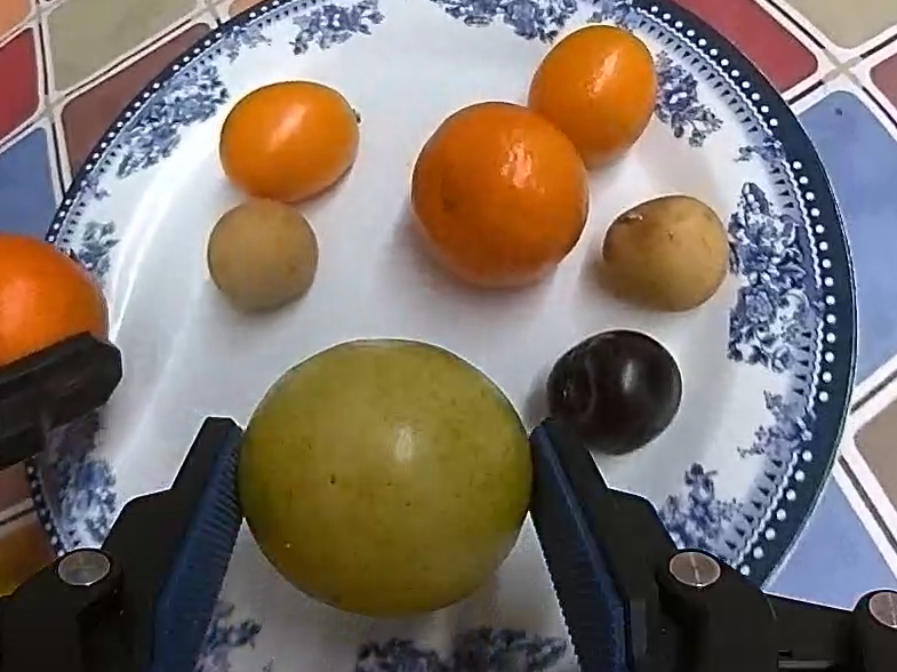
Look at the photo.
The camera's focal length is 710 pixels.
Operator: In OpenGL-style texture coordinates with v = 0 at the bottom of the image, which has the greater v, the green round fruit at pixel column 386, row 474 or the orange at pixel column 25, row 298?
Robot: the orange
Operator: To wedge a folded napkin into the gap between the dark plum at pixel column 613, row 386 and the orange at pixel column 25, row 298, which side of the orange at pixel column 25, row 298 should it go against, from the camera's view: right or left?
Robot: right
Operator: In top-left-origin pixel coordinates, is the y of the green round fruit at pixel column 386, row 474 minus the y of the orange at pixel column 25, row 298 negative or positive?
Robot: positive
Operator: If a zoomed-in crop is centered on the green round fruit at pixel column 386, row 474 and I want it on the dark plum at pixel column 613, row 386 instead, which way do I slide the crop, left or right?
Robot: right
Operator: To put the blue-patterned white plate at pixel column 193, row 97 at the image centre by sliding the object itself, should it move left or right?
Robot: right
